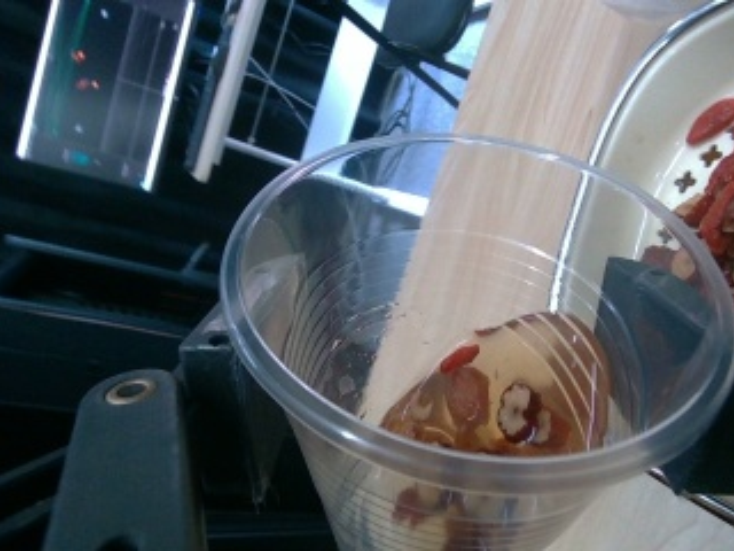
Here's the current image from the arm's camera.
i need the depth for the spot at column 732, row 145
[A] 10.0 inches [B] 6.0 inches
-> B
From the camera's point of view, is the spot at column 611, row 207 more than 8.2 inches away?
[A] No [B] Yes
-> A
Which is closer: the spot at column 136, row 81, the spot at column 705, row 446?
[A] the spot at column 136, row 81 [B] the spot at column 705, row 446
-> B
